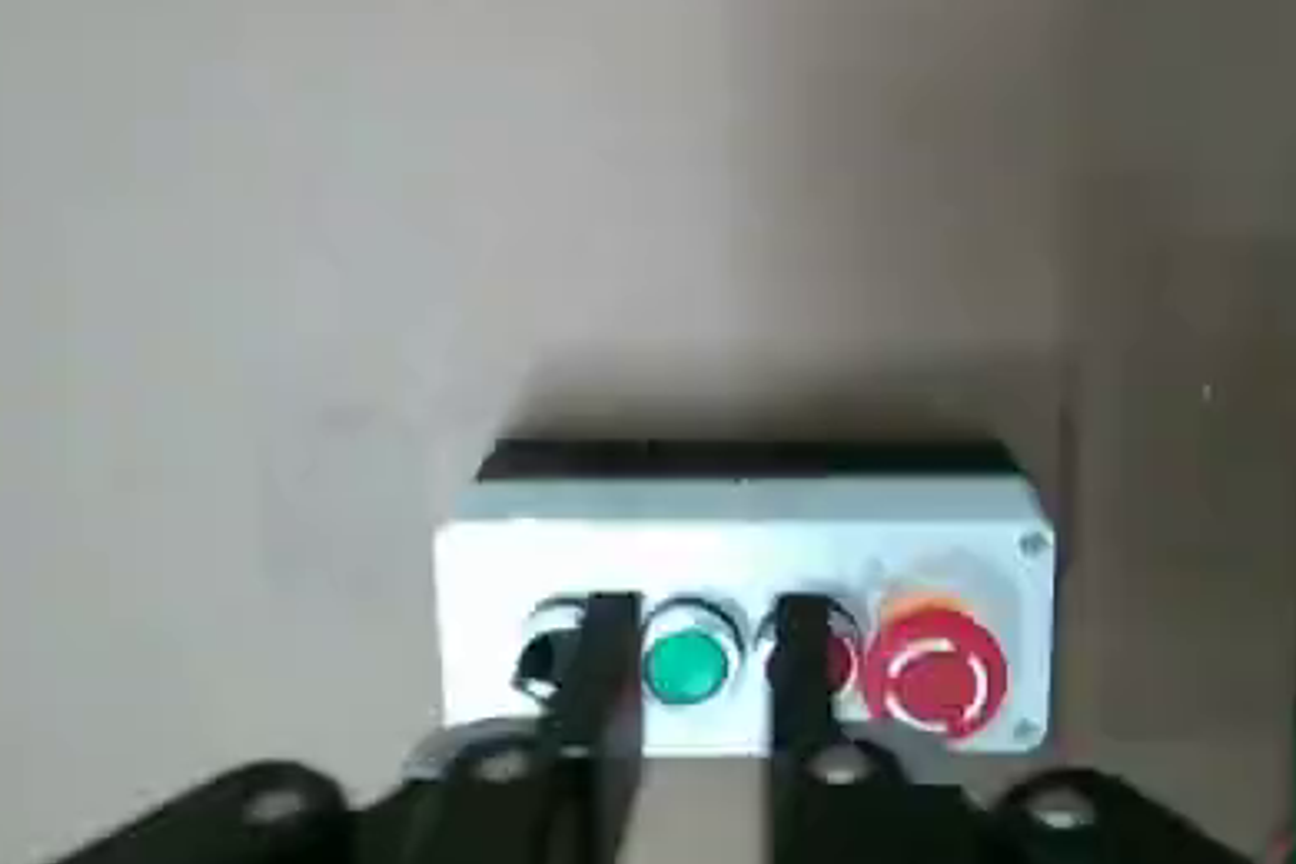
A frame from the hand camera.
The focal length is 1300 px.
The control box located at (925,540) reaches the red button located at (932,666) after moving, by the camera's directions, 0 cm right, 3 cm down and 1 cm back.
Horizontal move in the image needed to bring the red button located at (932,666) to the green button located at (682,666): left.
